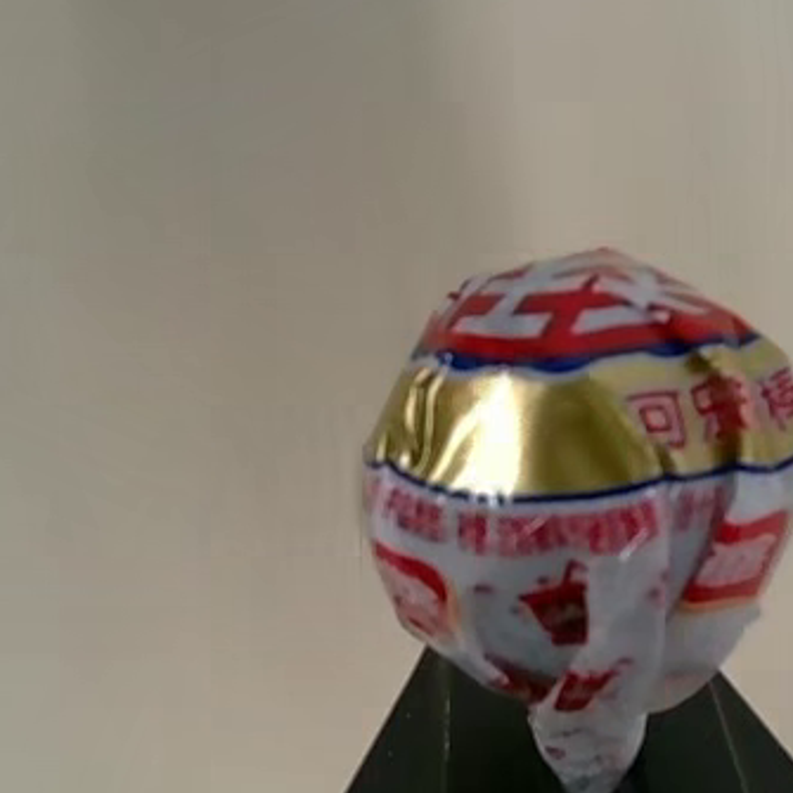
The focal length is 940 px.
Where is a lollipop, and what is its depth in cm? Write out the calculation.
Location: (590, 481)
Edges: (442, 655), (723, 310)
Size in pixels = √((723 − 442)² + (655 − 310)²) = 445 px
Actual size ≈ 2.9 cm
Distance from the camera = focal length × actual size / size in pixels = 940 × 2.9 / 445 = 6.1 cm
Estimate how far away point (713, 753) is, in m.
0.068
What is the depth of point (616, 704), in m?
0.061
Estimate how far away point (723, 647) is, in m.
0.063
